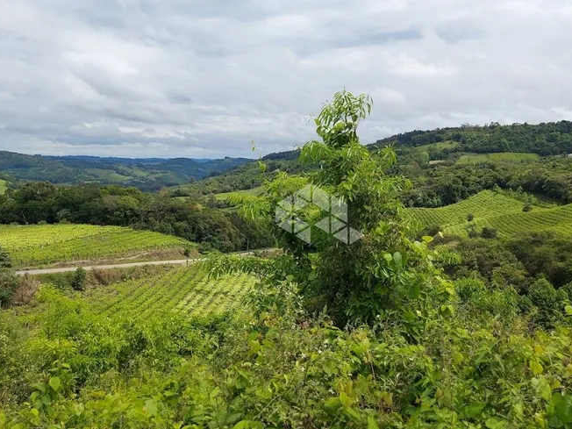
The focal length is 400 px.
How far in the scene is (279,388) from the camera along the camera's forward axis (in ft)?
6.76

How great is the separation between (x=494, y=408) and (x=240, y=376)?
134 cm

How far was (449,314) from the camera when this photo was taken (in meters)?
3.35

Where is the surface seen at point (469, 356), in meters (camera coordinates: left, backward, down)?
(-1.16, -2.43, 0.89)

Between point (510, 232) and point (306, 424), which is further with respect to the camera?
point (510, 232)

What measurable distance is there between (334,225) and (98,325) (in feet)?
38.7

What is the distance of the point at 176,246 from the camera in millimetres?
59967

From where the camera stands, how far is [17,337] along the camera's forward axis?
908 cm

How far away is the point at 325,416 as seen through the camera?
201cm

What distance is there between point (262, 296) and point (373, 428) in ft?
8.26

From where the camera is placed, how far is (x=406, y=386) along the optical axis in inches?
91.3

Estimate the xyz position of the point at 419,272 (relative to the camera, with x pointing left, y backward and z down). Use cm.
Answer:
(-128, -372, 55)

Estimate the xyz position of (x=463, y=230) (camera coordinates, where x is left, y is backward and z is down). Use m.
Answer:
(-21.18, -46.12, 1.89)

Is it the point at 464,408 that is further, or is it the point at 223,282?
the point at 223,282

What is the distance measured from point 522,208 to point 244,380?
66871mm

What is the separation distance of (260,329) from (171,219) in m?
69.1

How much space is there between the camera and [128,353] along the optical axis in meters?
13.5

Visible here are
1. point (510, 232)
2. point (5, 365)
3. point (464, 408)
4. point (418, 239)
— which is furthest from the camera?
point (510, 232)

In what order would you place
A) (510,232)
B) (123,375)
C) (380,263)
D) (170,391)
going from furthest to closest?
(510,232), (123,375), (380,263), (170,391)

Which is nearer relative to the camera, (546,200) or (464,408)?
(464,408)

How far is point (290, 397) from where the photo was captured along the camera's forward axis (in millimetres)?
2023

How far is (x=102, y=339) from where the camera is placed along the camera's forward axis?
12.2 m

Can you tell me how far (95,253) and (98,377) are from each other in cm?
4753
